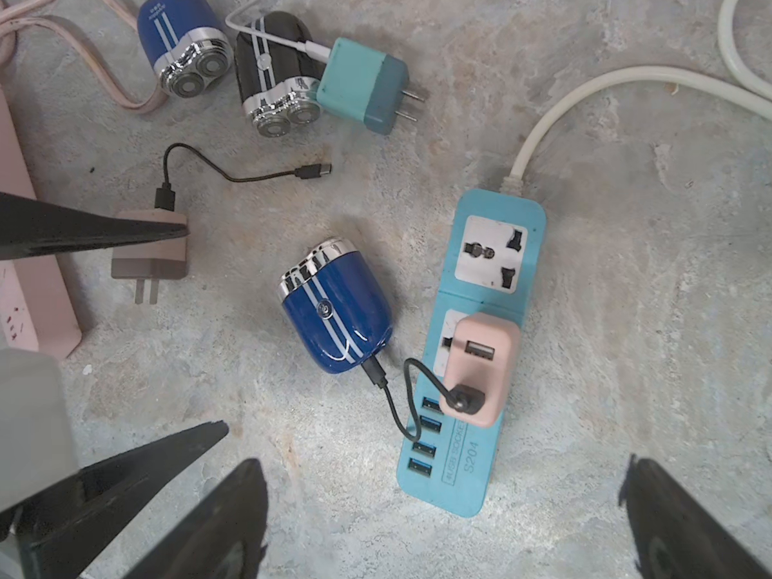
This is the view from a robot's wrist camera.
Question: how much distance between gripper fingers and the pink power strip at [28, 283]
(Unit: meters) Return JSON.
Answer: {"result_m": 0.367}

Question: how much distance between gripper fingers and the plug at [487, 337]
(Unit: meters) Return JSON.
Answer: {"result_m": 0.093}

